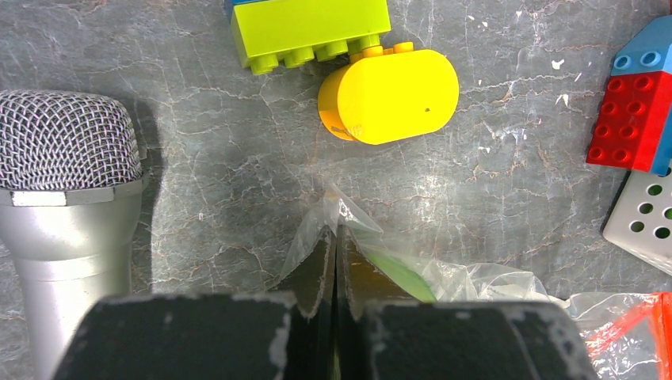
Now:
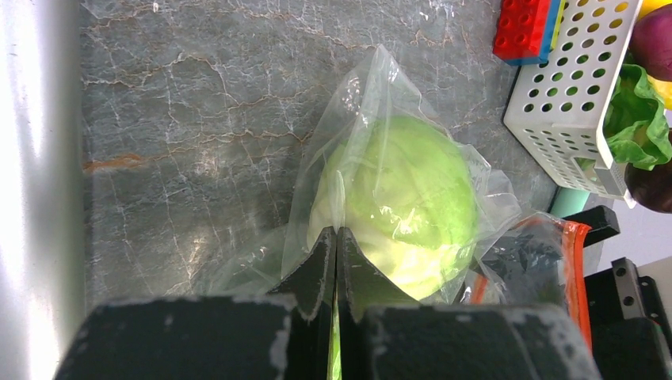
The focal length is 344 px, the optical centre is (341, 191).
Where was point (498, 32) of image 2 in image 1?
[592, 141]
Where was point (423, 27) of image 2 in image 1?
[483, 160]
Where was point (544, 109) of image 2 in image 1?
[659, 234]
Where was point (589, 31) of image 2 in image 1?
out of view
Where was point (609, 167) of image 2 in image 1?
out of view
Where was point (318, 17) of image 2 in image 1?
[354, 184]
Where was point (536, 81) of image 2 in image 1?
[650, 192]
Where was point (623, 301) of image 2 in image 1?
out of view
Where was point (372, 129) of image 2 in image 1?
hidden
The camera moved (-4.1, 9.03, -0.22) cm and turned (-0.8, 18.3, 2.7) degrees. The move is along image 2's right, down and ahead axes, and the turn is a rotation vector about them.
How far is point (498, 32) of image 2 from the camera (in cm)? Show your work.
In image 1: (592, 141)
Lens distortion: small
Without the rotation = (592, 141) rotated by (0.8, -18.3, -2.7) degrees = (450, 136)
Shift in y = 136 - 32 = 104 px
Pixels from centre = 136 - 191 = -55 px
Depth = (focal length * move down - pixels from centre * move ahead) / shift = (344 * 9.03 - (-55) * (-0.22)) / 104 = (3106.32 - 12.1) / 104 = 3094.22 / 104 = 29.8 cm
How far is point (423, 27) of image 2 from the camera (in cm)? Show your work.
In image 1: (483, 160)
Lens distortion: small
Without the rotation = (483, 160) rotated by (0.8, -18.3, -2.7) degrees = (364, 154)
Shift in y = 154 - 27 = 127 px
Pixels from centre = 154 - 191 = -37 px
Depth = (focal length * move down - pixels from centre * move ahead) / shift = (344 * 9.03 - (-37) * (-0.22)) / 127 = (3106.32 - 8.14) / 127 = 3098.18 / 127 = 24.4 cm
